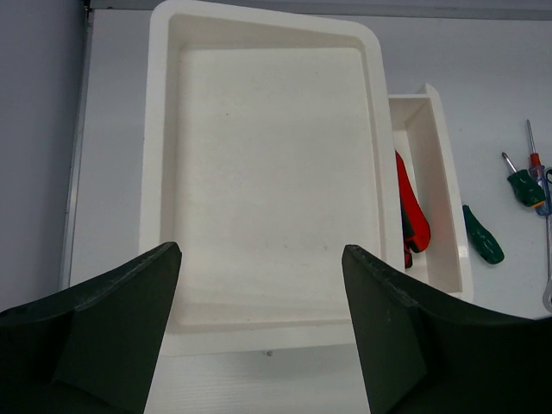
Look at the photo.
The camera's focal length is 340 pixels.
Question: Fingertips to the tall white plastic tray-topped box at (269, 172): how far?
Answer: 135 millimetres.

